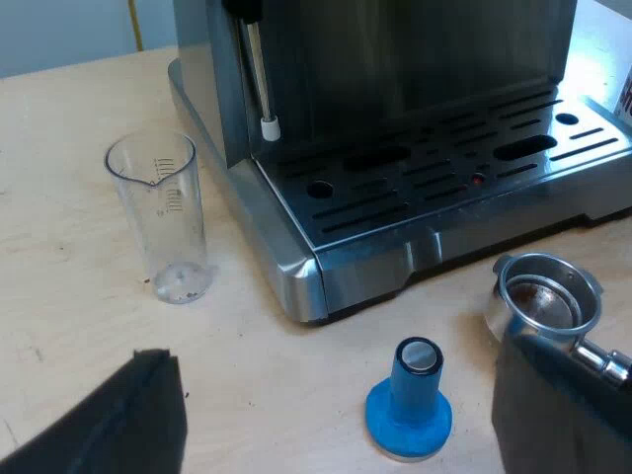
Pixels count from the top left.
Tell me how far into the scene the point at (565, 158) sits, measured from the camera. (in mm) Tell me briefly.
Depth: 453 millimetres.
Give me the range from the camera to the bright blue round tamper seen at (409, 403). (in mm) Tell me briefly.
Looks like 325 millimetres.
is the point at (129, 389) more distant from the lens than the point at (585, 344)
Nope.
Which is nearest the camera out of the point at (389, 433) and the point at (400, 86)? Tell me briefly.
The point at (389, 433), it seems.
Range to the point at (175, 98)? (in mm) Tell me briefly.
563 millimetres or so.
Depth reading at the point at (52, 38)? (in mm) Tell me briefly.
I'd say 962 millimetres.
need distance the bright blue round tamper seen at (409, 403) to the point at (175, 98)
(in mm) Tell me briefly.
I get 377 millimetres.
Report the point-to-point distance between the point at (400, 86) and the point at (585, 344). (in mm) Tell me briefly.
About 238 millimetres, straight-line.
